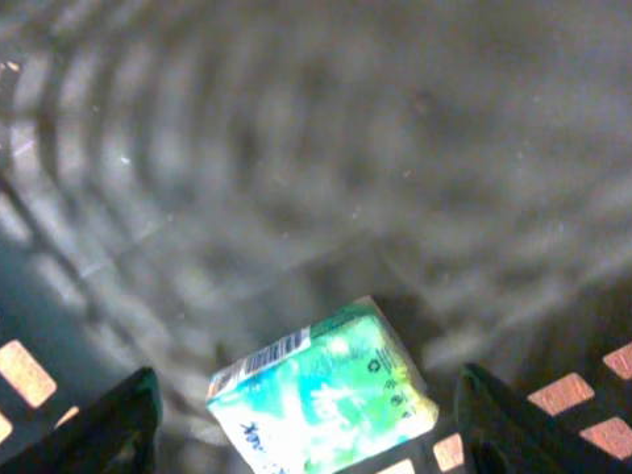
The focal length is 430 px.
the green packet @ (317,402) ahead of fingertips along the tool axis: 44mm
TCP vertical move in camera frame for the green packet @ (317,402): down
